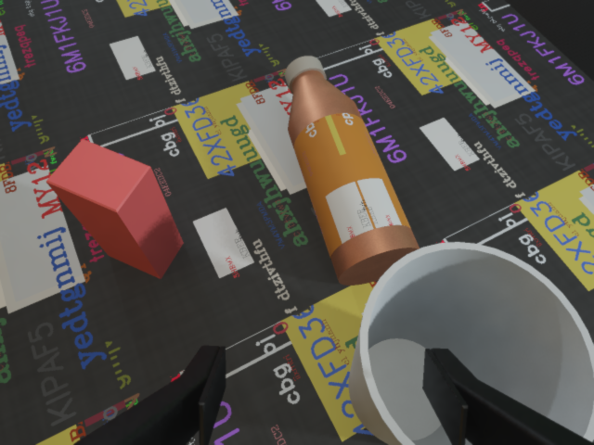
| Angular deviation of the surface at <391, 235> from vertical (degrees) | 81 degrees |
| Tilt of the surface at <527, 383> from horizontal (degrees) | 83 degrees |
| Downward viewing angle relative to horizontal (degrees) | 62 degrees |
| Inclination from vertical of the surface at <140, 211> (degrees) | 0 degrees |
